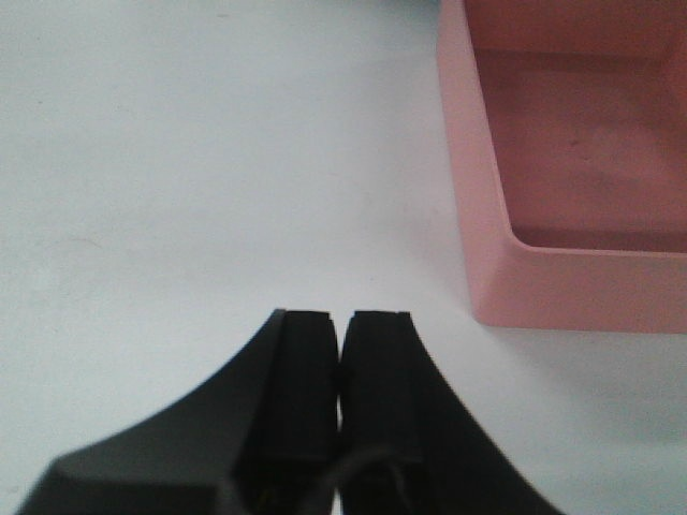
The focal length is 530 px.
(1) depth check: the pink box at (569, 161) vs the spot at (422, 490), which is farther
Solution: The pink box at (569, 161).
(2) What is the distance between the spot at (422, 490) and the pink box at (569, 161), measured point to point in cm?
Solution: 40.0 cm.
(3) camera to the spot at (605, 41) distance pls
In cm, please.
Solution: 47.6 cm.
(4) distance from camera to the spot at (381, 387) in cm?
Solution: 8.9 cm.
(5) Please report the distance between the lens and the spot at (355, 294). In cm, please.
Solution: 33.9 cm.
(6) Depth of the spot at (509, 117) from the viewer in cm?
Solution: 43.6 cm.
(7) does the spot at (383, 451) sit closer to the lens than the spot at (607, 421) does
(Y/N)
Solution: Y.
